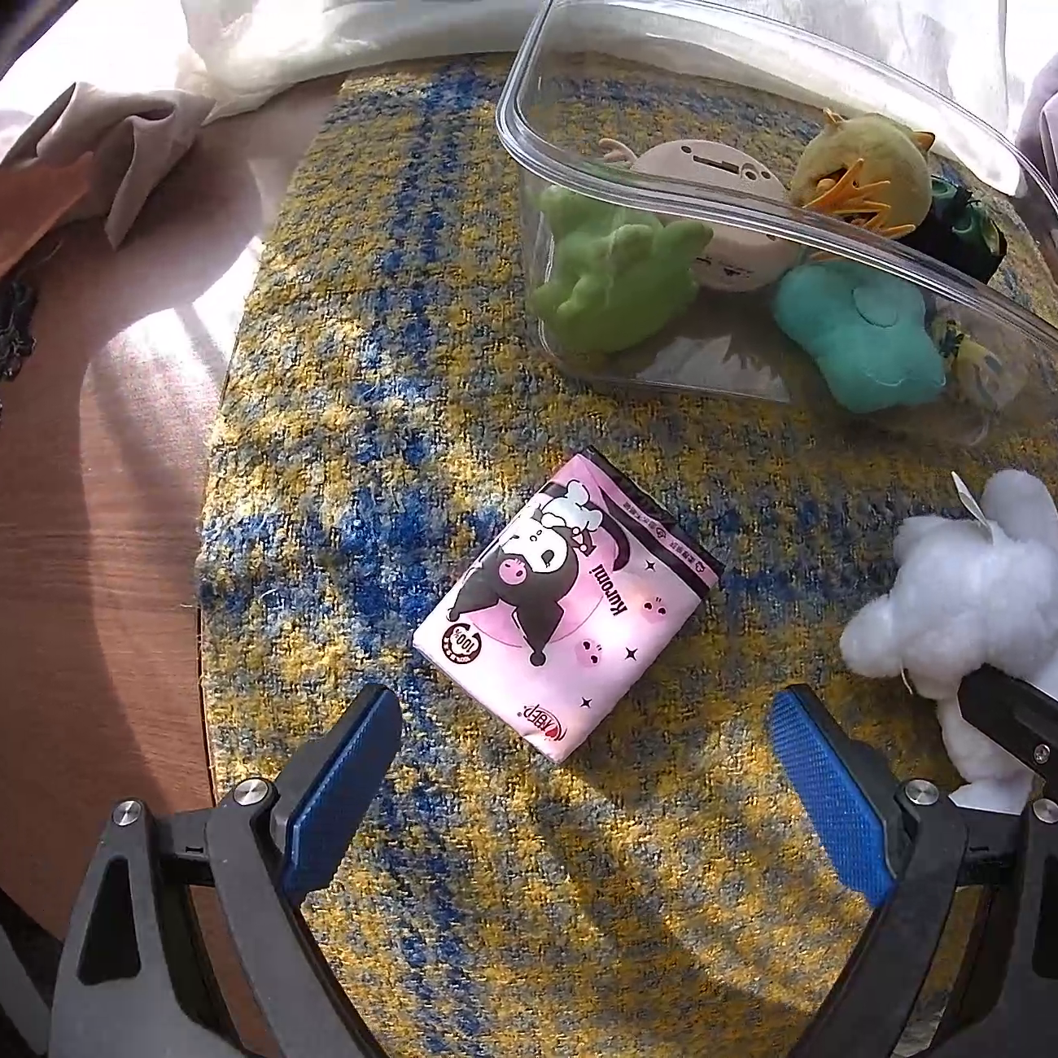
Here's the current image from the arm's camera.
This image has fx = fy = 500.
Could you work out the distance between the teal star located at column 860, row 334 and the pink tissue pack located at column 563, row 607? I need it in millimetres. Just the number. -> 143
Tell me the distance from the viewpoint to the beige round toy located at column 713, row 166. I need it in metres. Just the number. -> 0.143
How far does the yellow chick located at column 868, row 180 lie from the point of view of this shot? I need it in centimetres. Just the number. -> 11.9
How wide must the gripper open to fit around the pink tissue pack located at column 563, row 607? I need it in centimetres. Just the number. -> 7.1
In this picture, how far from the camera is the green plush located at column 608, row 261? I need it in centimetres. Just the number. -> 12.3
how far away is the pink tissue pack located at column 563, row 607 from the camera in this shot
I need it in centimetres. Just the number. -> 12.8
